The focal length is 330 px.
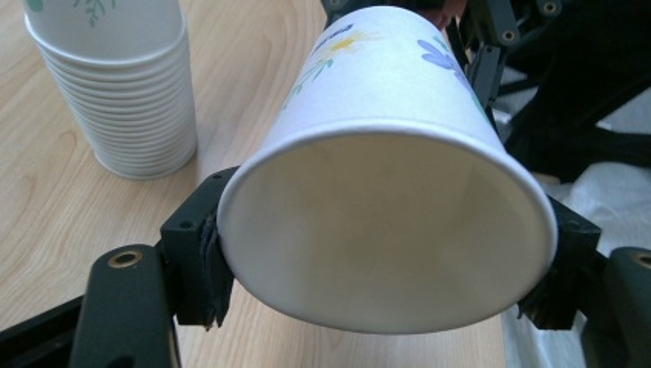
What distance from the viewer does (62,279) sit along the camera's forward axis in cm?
19.5

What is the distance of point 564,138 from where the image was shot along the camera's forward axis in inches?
16.29

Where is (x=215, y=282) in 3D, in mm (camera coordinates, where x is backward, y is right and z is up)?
(-74, -24, -22)

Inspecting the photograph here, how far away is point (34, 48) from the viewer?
0.907 ft

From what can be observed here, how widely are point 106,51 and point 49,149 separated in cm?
12.8

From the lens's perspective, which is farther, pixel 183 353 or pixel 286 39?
pixel 286 39

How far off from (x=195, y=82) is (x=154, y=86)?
129mm

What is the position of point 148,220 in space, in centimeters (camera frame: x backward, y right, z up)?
(-22.6, -12.1, -2.4)

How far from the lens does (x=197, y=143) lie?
26.8cm

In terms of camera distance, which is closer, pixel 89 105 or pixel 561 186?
pixel 89 105

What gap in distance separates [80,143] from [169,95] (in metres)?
0.103

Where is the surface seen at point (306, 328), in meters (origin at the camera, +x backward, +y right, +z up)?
(-0.214, -0.012, -0.093)

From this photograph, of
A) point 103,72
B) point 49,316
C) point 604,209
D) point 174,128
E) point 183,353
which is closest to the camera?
point 49,316

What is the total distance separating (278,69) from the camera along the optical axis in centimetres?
33.6

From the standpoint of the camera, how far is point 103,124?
0.192 m

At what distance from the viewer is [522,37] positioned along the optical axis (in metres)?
0.160

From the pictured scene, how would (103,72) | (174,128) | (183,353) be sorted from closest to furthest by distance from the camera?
(103,72)
(183,353)
(174,128)

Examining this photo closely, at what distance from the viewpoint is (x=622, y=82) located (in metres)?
0.349

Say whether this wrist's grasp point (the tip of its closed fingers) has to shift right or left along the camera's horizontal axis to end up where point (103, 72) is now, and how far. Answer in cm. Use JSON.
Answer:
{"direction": "left", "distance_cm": 11.9}

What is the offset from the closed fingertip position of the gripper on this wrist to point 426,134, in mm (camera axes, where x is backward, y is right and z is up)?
(61, 5, 10)

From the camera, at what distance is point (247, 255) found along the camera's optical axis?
3.01 inches

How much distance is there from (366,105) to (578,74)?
0.431 metres

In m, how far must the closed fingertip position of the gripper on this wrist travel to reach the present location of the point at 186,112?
0.157

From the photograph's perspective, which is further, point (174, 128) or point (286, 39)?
point (286, 39)

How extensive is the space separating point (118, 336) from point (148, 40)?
0.157 meters

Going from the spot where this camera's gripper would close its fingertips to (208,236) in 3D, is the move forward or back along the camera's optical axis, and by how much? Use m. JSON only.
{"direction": "back", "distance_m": 0.040}

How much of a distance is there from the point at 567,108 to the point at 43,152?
52.9cm
